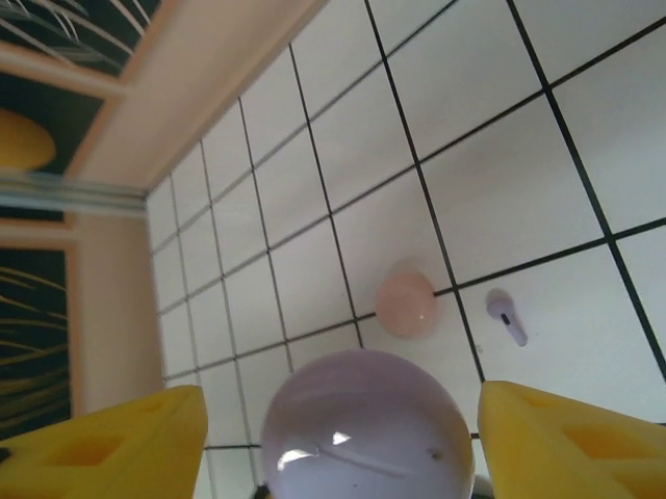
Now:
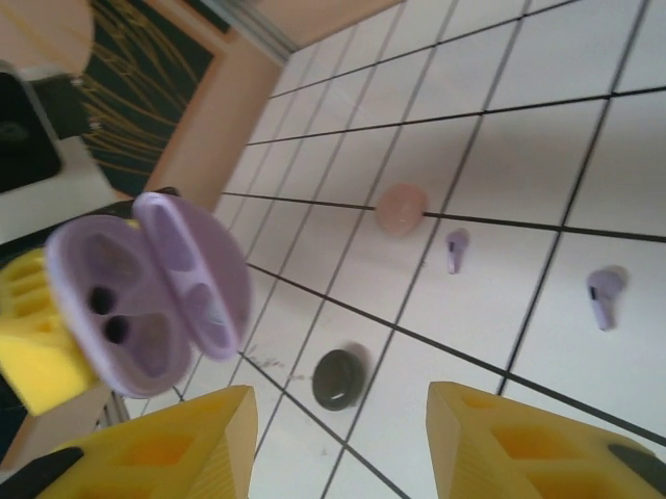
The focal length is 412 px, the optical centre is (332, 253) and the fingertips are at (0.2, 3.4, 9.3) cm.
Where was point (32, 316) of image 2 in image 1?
out of view
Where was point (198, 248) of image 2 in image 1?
out of view
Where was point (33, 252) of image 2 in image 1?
out of view
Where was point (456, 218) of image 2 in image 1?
[475, 283]
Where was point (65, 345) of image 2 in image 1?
out of view
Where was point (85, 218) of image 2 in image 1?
out of view
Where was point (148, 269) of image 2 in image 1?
out of view
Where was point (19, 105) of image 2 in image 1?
out of view
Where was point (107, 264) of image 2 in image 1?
out of view
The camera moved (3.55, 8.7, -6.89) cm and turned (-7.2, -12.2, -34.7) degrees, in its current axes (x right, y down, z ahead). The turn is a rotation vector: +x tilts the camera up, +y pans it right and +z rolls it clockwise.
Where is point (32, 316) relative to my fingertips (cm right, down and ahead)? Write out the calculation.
Same point in image 1: out of view, so can't triangulate
Estimated depth ~ 11.8 cm
Right of the camera = (x - centre x) * depth / focal length = (32 - 332) * 11.8 / 412 = -8.6 cm
Down from the camera = (y - centre y) * depth / focal length = (316 - 253) * 11.8 / 412 = 1.8 cm
From the fingertips = (right, down, depth) - fingertips = (-8.6, 1.8, 11.8) - (0.2, 3.4, 9.3) = (-8.8, -1.6, 2.5) cm
Between the fingers? no
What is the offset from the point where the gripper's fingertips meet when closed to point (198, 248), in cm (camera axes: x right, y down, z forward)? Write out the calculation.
Same point in image 1: out of view, so can't triangulate
Estimated depth ~ 10.1 cm
Right of the camera = (x - centre x) * depth / focal length = (198 - 332) * 10.1 / 412 = -3.3 cm
Down from the camera = (y - centre y) * depth / focal length = (248 - 253) * 10.1 / 412 = -0.1 cm
From the fingertips = (right, down, depth) - fingertips = (-3.3, -0.1, 10.1) - (0.2, 3.4, 9.3) = (-3.5, -3.5, 0.8) cm
Between the fingers? no
